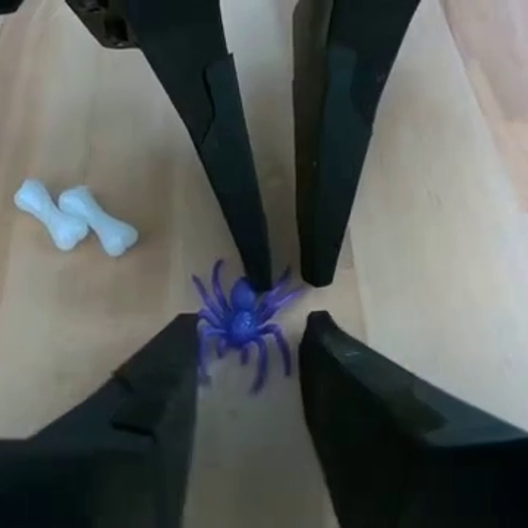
Listing them left to right as the camera sees them, which should I name first, the small purple spider located at (242, 314) or the white bone trinket located at (75, 223)?
the white bone trinket
If detections are sorted by top-left-origin y in descending order, which comes first, the small purple spider located at (242, 314) or the white bone trinket located at (75, 223)?
the small purple spider
After turning the image a quarter turn clockwise, would the small purple spider located at (242, 314) sit below or above the white bone trinket located at (75, 223)?
below
